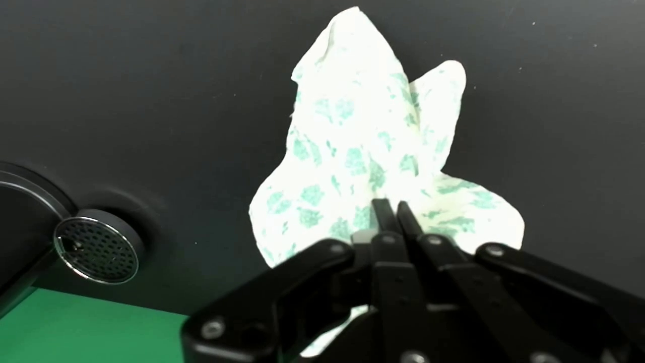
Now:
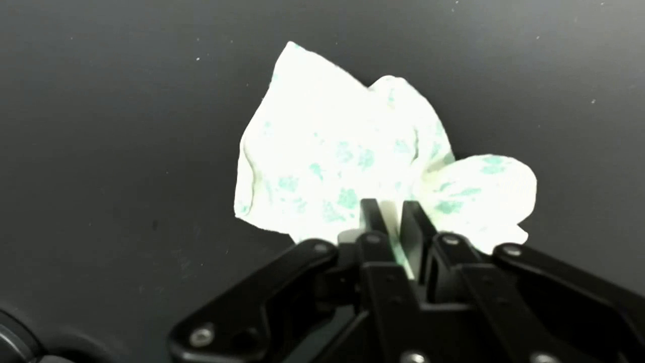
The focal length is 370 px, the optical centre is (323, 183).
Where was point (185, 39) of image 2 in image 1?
out of view
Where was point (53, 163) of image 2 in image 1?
out of view
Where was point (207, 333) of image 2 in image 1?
on the gripper
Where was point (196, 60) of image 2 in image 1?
out of view
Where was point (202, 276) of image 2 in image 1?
[236, 108]
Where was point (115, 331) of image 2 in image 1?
[150, 182]
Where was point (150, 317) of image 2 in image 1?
[184, 162]
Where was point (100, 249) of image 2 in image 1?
[126, 86]
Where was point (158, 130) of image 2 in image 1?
out of view
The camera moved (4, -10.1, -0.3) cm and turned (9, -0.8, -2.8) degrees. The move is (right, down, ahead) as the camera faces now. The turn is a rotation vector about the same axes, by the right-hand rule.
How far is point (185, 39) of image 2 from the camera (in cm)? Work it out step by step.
In image 1: out of view, so can't triangulate
Depth ≈ 25.8 cm
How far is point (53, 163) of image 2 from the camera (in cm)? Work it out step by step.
In image 1: out of view, so can't triangulate
Depth ≈ 31.0 cm
